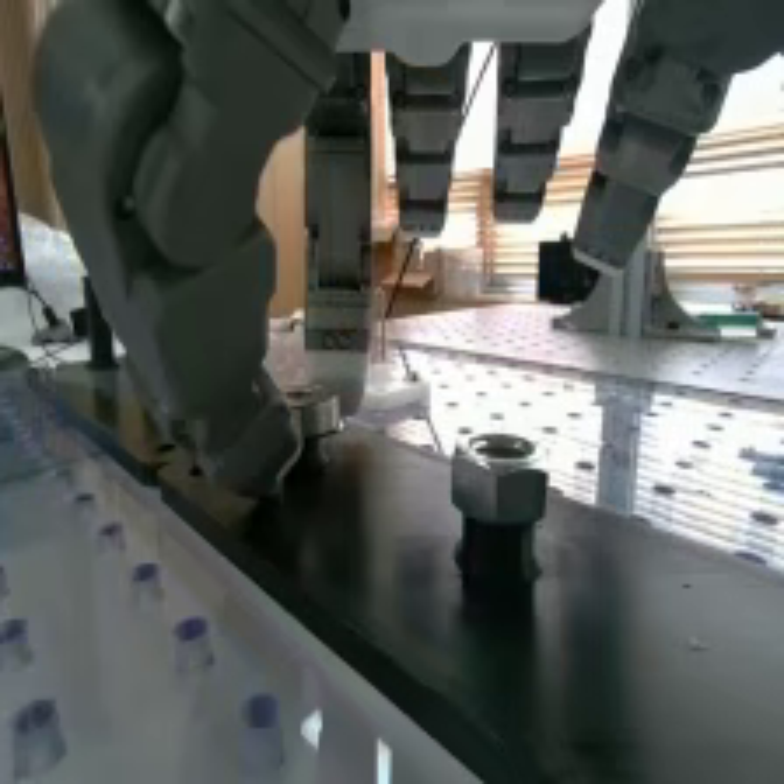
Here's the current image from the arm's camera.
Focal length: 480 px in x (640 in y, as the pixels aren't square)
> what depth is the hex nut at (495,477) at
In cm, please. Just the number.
8.9
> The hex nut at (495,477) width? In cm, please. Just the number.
1.8
